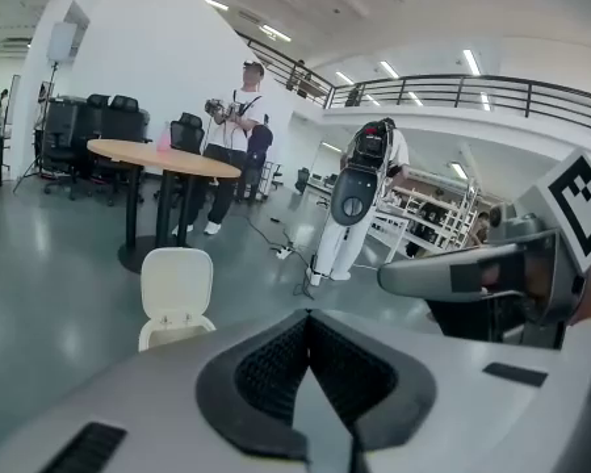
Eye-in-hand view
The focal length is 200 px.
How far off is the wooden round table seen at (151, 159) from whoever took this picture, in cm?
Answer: Around 74.7 centimeters.
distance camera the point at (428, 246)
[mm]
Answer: Around 3103 millimeters.
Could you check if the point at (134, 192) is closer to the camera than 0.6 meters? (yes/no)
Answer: No.
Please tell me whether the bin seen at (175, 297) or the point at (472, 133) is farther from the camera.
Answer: The point at (472, 133).
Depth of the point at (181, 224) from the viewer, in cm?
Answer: Around 145.3 centimeters.
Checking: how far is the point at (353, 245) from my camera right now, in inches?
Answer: Around 66.1 inches.
